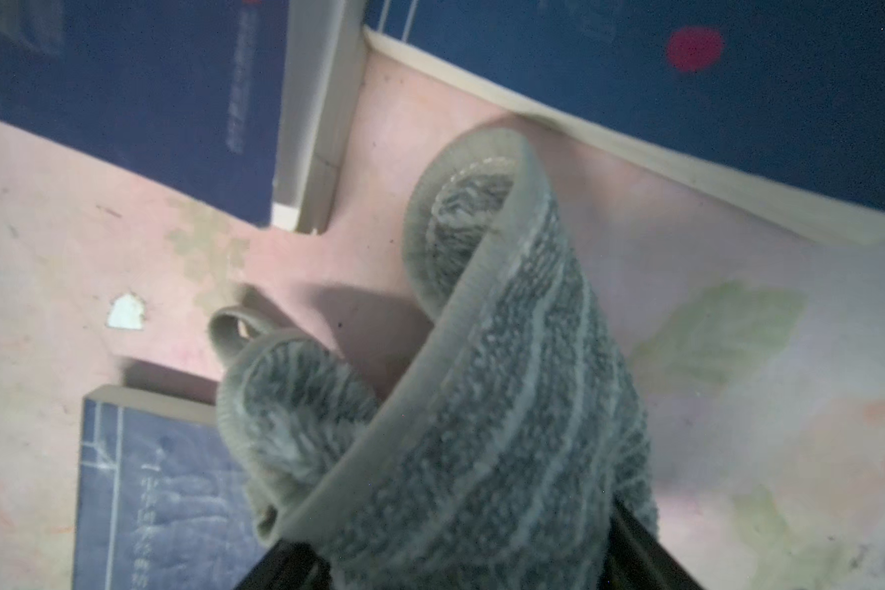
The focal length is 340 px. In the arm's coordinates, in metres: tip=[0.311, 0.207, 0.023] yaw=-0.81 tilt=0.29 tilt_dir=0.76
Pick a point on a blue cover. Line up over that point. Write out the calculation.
Blue cover: at (802, 108)
Going straight down, the gripper lands at: (450, 469)
Gap right in the picture: about 0.073 m
Gap up in the picture: about 0.091 m
Picture right, in the arm's axes = (cos(yaw), sin(yaw)) = (cos(-0.81), sin(-0.81)) = (0.689, -0.724)
Picture up, in the arm's axes = (-sin(yaw), cos(yaw)) = (0.724, 0.689)
Move = gap right * picture right + gap up * picture up = 0.073 * (0.689, -0.724) + 0.091 * (0.724, 0.689) = (0.116, 0.010) m
New position = tip + move = (0.311, 0.207) + (0.116, 0.010) = (0.427, 0.217) m
Length of the move = sqrt(0.116^2 + 0.010^2) = 0.116 m
Lined up already (within 0.02 m)? 0.116 >= 0.02, so no
